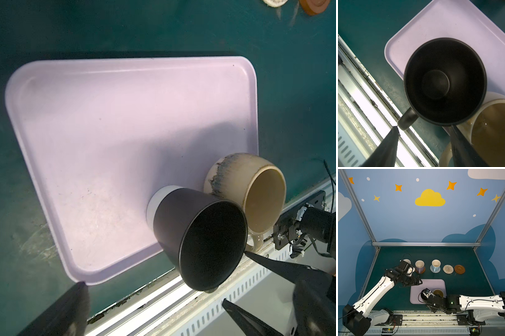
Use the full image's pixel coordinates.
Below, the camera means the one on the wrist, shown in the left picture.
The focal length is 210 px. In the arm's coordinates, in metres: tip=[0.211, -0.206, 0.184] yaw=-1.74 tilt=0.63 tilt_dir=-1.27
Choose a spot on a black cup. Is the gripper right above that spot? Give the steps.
Black cup: at (186, 222)
Going straight down, the gripper lands at: (105, 187)
Offset right in the picture ≈ 0.054 m
Offset up in the picture ≈ -0.020 m
Picture right, in the arm's axes = (cos(yaw), sin(yaw)) = (cos(-1.74), sin(-1.74)) = (-0.168, -0.986)
Picture up, in the arm's axes = (-sin(yaw), cos(yaw)) = (0.986, -0.168)
Move = offset right × picture right + offset up × picture up = 0.054 × (-0.168, -0.986) + (-0.020) × (0.986, -0.168) = (-0.029, -0.050) m
New position = tip + move = (0.211, -0.206) + (-0.029, -0.050) = (0.182, -0.256) m
Length of the move = √((-0.029)² + (-0.050)²) = 0.058 m
Lined up (within 0.02 m)? 0.058 ≥ 0.02, so no
